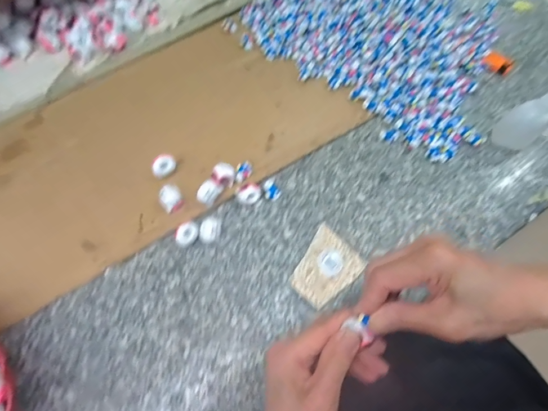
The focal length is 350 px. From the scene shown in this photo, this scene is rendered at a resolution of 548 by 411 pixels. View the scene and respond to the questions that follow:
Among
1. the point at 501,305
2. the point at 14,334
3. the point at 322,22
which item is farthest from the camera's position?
the point at 322,22

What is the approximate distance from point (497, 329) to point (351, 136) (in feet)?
0.897

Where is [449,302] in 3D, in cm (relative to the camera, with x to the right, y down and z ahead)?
(11.9, 6.5, 23.7)

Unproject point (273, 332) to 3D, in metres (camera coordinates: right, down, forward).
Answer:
(-0.001, 0.124, 0.342)

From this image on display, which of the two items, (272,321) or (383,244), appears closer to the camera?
(272,321)

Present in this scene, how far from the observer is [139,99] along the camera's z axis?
0.445 metres

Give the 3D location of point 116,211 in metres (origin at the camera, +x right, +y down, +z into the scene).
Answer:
(-0.173, 0.007, 0.385)

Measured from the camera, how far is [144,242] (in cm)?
37.5

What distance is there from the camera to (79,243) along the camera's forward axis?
1.205 feet

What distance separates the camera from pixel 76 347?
33.4 cm

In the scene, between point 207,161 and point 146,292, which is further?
point 207,161

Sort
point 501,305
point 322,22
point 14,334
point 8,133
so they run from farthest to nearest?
point 322,22, point 8,133, point 14,334, point 501,305

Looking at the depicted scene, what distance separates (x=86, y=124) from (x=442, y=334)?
1.437ft

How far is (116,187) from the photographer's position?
39.7 centimetres

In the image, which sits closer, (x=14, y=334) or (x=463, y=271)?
(x=463, y=271)

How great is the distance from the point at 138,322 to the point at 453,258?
287 mm

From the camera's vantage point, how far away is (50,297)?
35.3cm

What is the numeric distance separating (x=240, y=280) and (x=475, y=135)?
0.332 metres

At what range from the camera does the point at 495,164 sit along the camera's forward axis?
0.427m

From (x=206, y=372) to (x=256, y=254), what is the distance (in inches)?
4.82

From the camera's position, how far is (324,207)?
39.7 cm

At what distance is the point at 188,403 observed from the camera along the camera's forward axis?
315 millimetres

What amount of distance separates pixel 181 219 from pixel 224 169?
0.072 m
